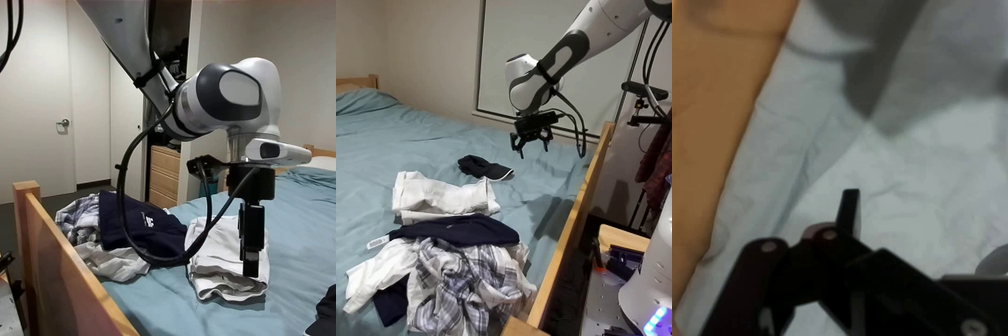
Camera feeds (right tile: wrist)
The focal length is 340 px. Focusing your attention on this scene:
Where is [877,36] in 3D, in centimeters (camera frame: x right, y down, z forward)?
(3.7, -12.7, 32.7)

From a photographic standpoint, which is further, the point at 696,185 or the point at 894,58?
the point at 696,185

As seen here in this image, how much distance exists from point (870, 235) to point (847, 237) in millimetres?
341

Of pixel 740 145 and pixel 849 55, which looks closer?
pixel 849 55

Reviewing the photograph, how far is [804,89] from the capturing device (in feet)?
1.185

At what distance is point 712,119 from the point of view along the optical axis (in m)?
0.344

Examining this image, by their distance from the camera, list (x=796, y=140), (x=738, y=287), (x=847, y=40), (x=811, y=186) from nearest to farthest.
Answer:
(x=738, y=287), (x=847, y=40), (x=796, y=140), (x=811, y=186)

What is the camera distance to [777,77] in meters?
0.359

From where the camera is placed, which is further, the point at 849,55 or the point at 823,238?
the point at 849,55

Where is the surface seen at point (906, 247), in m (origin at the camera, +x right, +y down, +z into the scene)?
(0.086, 0.103, 0.430)

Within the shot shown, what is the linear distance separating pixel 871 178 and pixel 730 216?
0.703ft

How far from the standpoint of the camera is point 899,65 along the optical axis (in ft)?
1.099

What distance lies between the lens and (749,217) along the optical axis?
49.1cm

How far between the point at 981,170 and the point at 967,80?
3.75 inches

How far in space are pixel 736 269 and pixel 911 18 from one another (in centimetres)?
28.2

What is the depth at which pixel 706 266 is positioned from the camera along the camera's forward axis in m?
0.566

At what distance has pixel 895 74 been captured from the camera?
1.120 ft

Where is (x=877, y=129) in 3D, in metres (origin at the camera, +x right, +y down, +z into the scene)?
(0.042, -0.043, 0.380)

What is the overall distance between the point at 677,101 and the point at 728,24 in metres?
0.071

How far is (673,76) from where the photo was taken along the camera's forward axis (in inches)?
10.30

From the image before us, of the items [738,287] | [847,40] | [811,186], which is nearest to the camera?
[738,287]

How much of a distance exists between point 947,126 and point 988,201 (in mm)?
95

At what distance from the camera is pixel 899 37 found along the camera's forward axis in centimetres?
32.2
